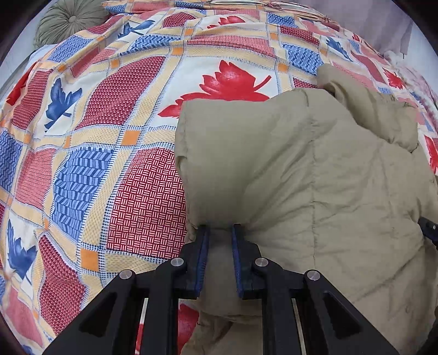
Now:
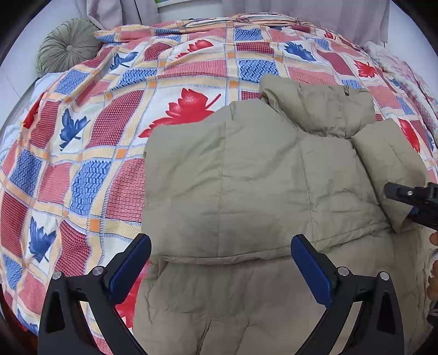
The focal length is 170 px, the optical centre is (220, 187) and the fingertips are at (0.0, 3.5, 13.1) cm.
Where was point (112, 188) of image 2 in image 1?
[117, 199]
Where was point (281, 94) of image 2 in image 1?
[350, 91]
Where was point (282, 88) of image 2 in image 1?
[351, 85]
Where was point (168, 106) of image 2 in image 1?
[203, 79]
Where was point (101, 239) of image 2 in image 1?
[102, 279]
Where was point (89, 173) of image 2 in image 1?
[79, 168]
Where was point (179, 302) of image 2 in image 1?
out of view
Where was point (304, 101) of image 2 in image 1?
[376, 105]
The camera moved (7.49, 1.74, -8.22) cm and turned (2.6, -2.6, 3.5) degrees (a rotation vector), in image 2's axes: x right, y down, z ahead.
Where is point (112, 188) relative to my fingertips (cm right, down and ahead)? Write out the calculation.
Same point in image 1: (117, 199)
Lens distortion: large, but it mostly cancels out here
Corrected for the turn = (117, 199) rotated by (-2.6, 2.6, -3.5) degrees = (128, 212)
Disparity in y = 212 - 188 = 24 px
Pixels from centre = 212 - 187 = 25 px
Depth = (focal length * move down - pixels from centre * move ahead) / disparity = (170 * 1.74 - 25 * (-8.22)) / 24 = (295.8 - (-205.5)) / 24 = 501.3 / 24 = 20.9 cm
Right of the camera ~ -15.6 cm
Down from the camera ~ 0.2 cm
Offset = (right, down, depth) - fingertips = (-15.6, 0.2, 20.9) - (0.0, 3.5, 13.1) = (-15.6, -3.3, 7.8) cm
Is that point where the fingertips would close? no
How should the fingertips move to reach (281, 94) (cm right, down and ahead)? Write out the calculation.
Same point in image 1: (350, 91)
Lens distortion: too large to triangulate
Estimated depth ~ 22.5 cm
Right of the camera ~ 9.5 cm
Down from the camera ~ -14.4 cm
Offset = (right, down, depth) - fingertips = (9.5, -14.4, 22.5) - (0.0, 3.5, 13.1) = (9.5, -17.9, 9.4) cm
Is that point where the fingertips would close? no
